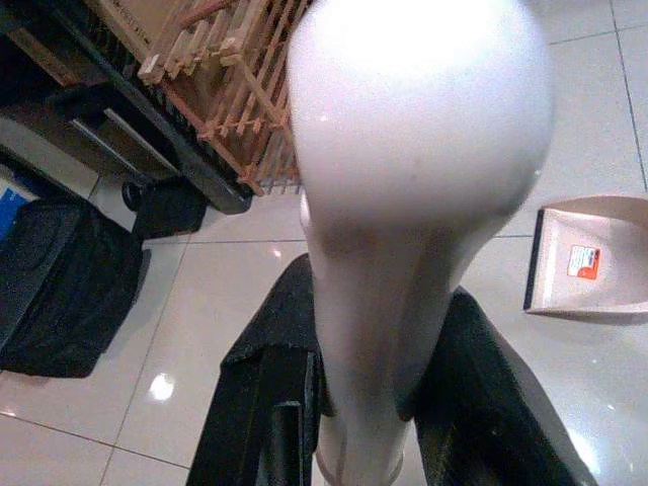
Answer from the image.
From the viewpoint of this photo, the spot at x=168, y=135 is 90.9 cm away.
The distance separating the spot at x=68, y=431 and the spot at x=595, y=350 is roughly 122.4 cm.
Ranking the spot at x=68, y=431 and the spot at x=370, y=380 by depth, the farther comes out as the spot at x=68, y=431.
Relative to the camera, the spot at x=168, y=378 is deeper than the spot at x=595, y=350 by 30.8 cm.
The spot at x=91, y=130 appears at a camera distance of 105.2 cm.
